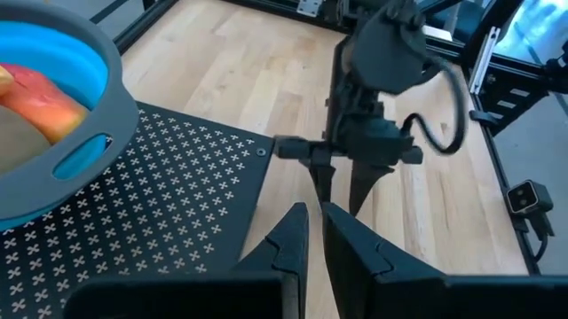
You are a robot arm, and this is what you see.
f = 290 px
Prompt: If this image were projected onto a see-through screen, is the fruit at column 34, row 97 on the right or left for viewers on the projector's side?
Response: left

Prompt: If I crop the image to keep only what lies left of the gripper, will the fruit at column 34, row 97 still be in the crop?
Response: yes

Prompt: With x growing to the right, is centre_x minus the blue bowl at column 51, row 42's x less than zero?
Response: no

